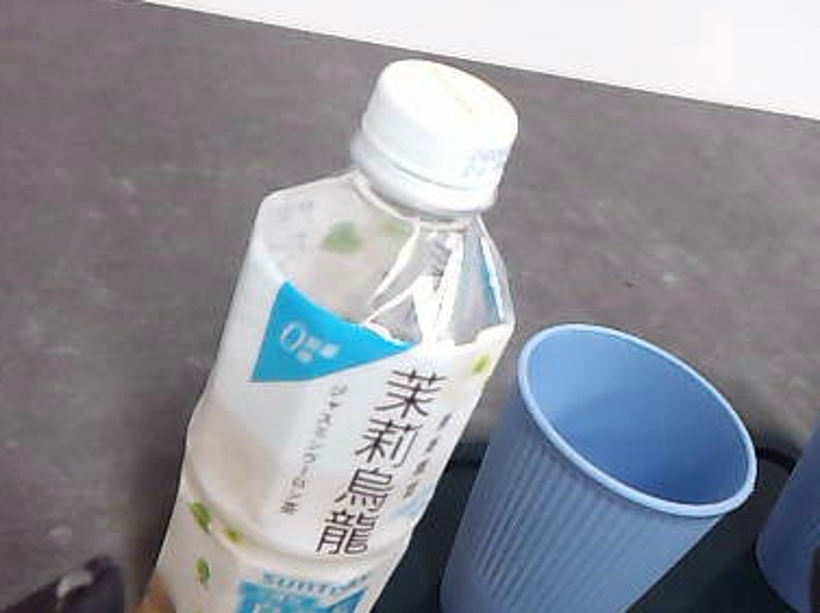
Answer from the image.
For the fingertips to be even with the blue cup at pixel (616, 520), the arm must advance 0.149 m.
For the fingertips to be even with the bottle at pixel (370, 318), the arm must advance 0.085 m.
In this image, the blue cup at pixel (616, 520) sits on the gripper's right.
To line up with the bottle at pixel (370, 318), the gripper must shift left.
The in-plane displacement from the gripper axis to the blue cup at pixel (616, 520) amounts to 0.042 m to the right and 0.080 m down.
